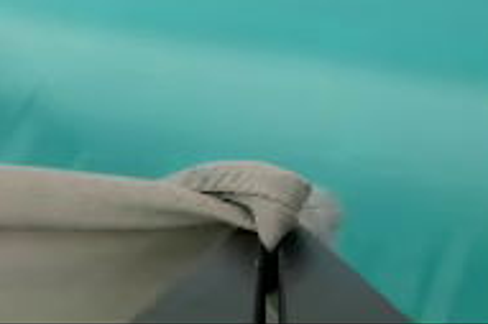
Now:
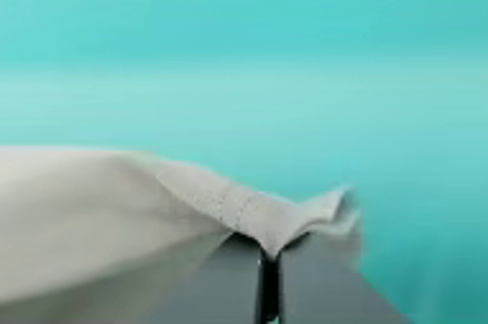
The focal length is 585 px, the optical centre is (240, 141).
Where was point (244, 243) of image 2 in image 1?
on the gripper
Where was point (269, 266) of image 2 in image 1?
on the gripper
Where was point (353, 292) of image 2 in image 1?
on the gripper
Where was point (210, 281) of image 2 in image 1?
on the gripper
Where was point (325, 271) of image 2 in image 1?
on the gripper
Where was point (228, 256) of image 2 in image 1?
on the gripper
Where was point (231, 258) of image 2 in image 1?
on the gripper
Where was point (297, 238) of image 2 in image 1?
on the gripper
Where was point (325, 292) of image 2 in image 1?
on the gripper
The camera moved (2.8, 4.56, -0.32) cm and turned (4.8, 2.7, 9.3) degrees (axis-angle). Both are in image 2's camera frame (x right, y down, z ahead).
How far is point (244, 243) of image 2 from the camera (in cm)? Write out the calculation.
In image 1: it moves with the camera, so can't triangulate
Depth ≈ 14.2 cm
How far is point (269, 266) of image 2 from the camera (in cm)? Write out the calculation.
In image 1: it moves with the camera, so can't triangulate
Depth ≈ 15.0 cm
